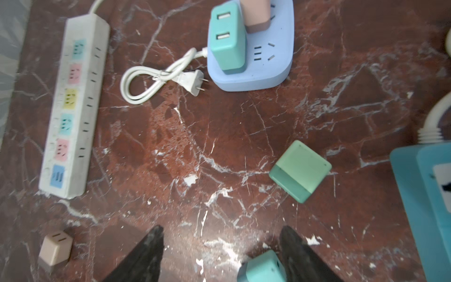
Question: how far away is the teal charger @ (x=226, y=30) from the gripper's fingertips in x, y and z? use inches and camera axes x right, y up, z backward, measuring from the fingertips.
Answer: (0.3, 5.6, -1.9)

